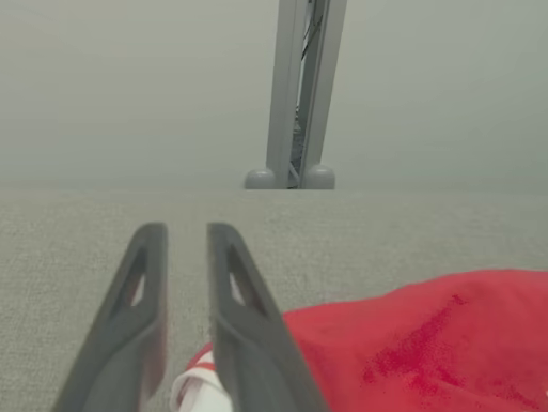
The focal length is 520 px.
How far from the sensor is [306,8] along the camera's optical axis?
583 millimetres

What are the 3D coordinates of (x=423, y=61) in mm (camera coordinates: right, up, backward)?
(171, 167, -630)

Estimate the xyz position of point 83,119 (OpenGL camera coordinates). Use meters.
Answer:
(-0.230, 0.106, -0.614)

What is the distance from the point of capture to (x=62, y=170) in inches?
25.49

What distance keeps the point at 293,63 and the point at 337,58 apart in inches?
2.01

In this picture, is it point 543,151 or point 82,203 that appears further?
point 543,151

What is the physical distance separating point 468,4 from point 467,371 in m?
0.513

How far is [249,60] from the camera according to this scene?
0.601m

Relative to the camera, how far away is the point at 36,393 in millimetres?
211

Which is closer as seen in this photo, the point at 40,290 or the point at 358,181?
the point at 40,290

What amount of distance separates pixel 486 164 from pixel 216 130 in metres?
0.346

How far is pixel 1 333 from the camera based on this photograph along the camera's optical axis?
0.238 meters

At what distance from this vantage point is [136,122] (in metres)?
0.624

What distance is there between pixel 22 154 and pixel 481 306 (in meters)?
0.586

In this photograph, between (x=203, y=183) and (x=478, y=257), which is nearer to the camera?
(x=478, y=257)

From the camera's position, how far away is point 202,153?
657 mm

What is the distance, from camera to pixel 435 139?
684 millimetres

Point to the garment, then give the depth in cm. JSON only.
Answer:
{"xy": [528, 392], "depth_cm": 18.9}
